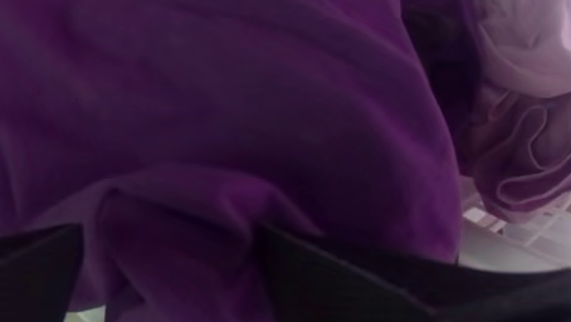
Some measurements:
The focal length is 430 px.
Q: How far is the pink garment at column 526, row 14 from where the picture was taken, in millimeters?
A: 246 mm
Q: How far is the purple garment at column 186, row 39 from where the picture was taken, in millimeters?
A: 141 mm
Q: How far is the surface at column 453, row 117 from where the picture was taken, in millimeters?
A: 267 mm
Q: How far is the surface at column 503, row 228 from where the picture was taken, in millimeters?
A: 272 mm
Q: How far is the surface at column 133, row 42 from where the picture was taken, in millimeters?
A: 144 mm
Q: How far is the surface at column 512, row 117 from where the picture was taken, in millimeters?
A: 247 mm
